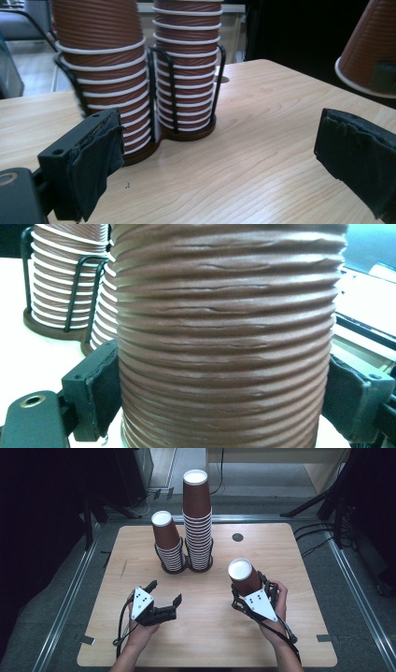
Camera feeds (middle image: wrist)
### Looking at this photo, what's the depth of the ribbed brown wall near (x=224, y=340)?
About 1.9 inches.

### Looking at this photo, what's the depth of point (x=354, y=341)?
About 53.1 inches.

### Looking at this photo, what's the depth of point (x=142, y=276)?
About 2.1 inches.

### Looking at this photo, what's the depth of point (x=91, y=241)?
About 10.2 inches.

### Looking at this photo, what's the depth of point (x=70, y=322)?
About 11.6 inches.

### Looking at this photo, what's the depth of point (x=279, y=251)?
About 1.8 inches.

